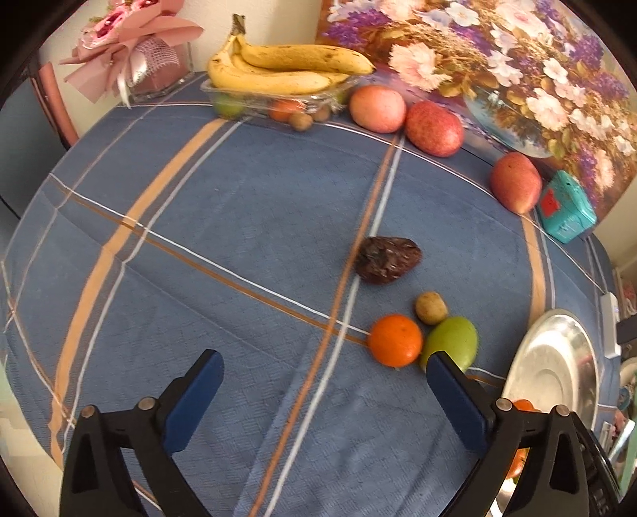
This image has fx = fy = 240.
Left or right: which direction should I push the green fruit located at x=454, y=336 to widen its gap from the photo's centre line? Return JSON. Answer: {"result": "right"}
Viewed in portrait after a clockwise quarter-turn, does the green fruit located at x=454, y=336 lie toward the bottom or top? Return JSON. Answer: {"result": "bottom"}
